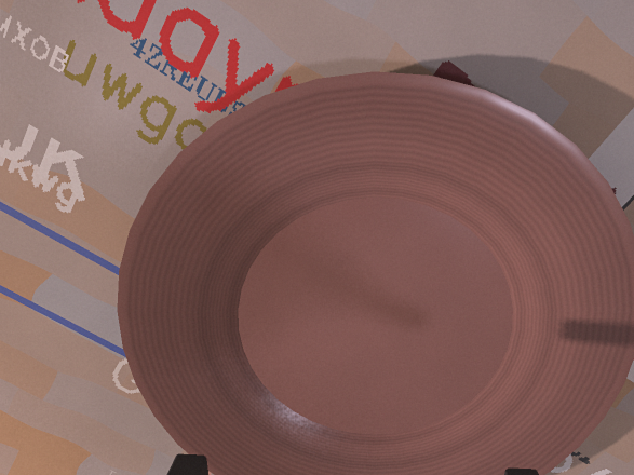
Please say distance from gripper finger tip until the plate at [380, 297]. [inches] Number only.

2.6

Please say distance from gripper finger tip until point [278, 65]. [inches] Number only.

4.6

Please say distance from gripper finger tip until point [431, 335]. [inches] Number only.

2.7

